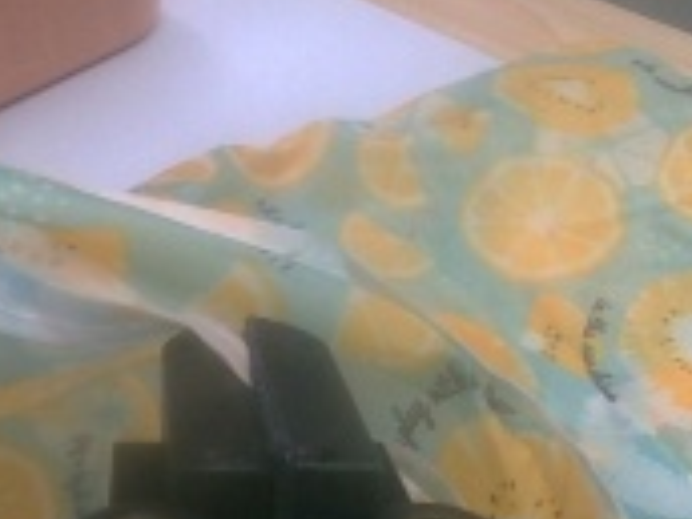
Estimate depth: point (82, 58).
372 millimetres.

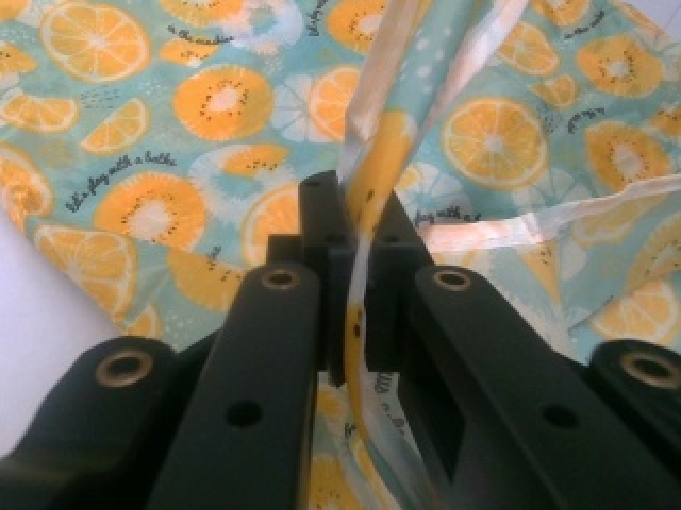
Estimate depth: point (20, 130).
180 millimetres.

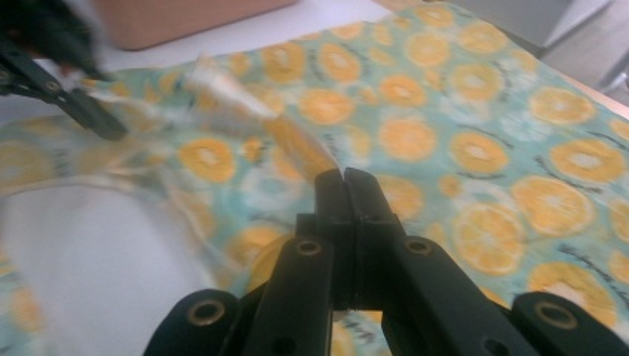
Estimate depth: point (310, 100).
301 millimetres.

